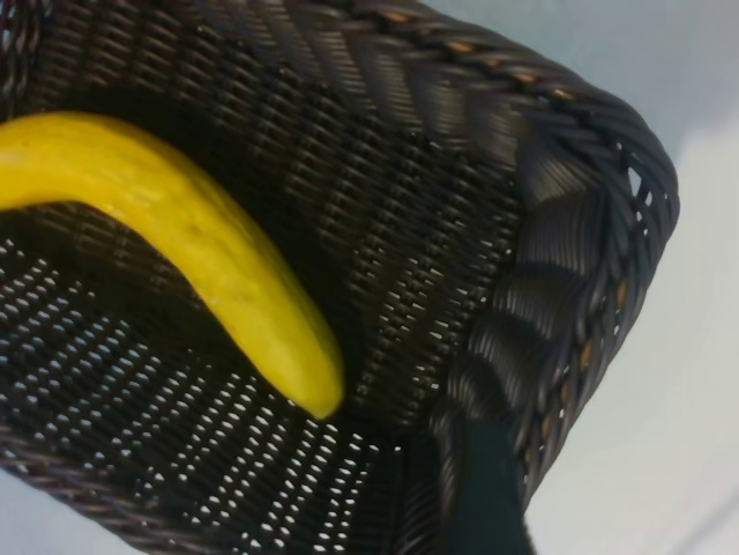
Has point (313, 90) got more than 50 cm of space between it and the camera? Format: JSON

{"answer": false}

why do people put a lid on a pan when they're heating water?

the lid traps heat and steam, so the water heats up faster.

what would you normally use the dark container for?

holding or carrying things

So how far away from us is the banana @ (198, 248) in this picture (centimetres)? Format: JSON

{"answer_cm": 24.6}

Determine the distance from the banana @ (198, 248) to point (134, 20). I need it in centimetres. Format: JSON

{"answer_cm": 11.6}

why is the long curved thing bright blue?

it isn't blue, the long curved thing is yellow.

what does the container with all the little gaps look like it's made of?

woven wicker or plastic strands

